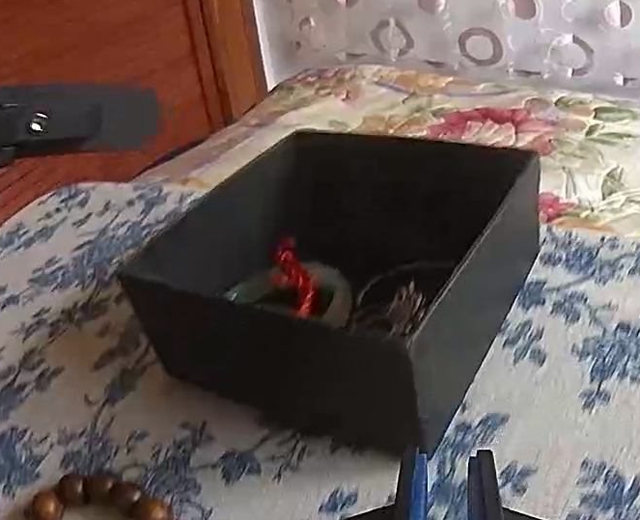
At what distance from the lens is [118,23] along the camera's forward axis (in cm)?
112.3

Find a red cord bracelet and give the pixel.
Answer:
(296,274)

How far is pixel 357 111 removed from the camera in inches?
50.68

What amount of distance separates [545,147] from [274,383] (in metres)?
0.968

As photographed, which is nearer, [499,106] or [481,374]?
[481,374]

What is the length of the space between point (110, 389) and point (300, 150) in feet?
0.481

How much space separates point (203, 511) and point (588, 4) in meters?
1.983

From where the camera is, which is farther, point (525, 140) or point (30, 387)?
point (525, 140)

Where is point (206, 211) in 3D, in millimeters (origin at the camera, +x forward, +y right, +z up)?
(258, -50, 21)

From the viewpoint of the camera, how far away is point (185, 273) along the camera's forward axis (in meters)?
0.252

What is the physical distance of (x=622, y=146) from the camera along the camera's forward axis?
0.990 m

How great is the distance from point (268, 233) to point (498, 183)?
0.112 meters

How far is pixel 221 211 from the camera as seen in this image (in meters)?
0.266

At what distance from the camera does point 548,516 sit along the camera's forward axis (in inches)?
6.19

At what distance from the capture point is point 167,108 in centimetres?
129.4

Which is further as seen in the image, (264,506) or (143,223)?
(143,223)

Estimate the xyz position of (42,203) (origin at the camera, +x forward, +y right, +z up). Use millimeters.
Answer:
(479, -244, 54)

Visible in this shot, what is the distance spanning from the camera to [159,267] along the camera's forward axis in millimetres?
240

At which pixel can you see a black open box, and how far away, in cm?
[296, 356], 18.5 cm
